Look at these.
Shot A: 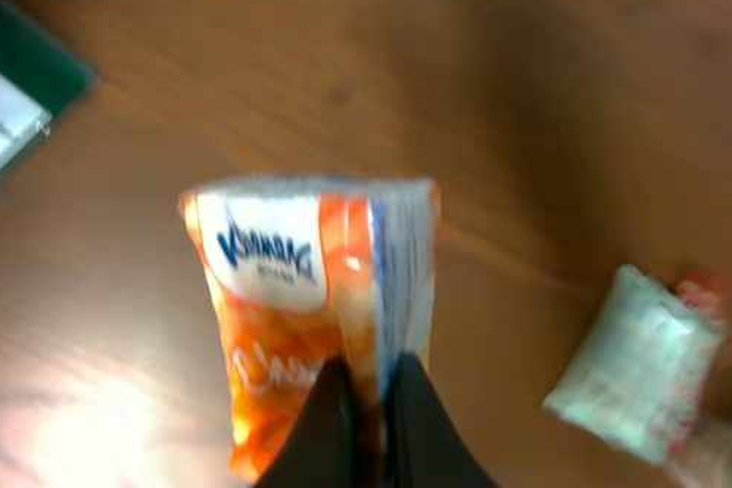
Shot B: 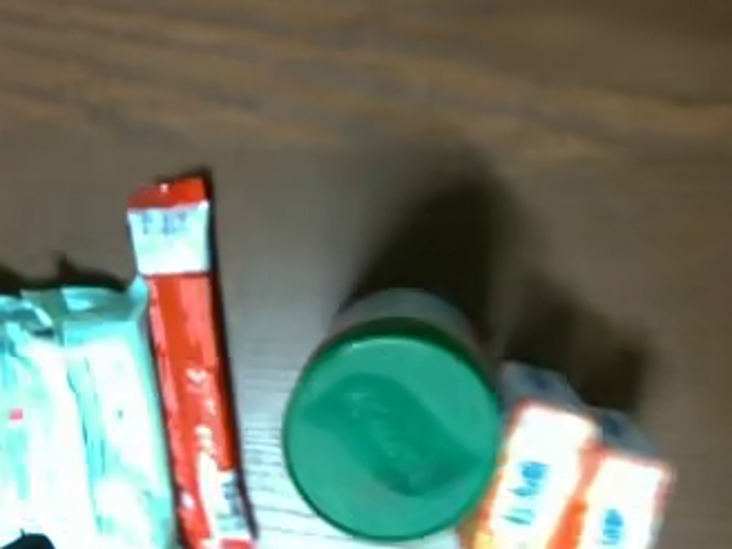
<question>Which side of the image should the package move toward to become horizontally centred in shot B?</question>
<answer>Right</answer>
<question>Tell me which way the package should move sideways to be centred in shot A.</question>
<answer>Left</answer>
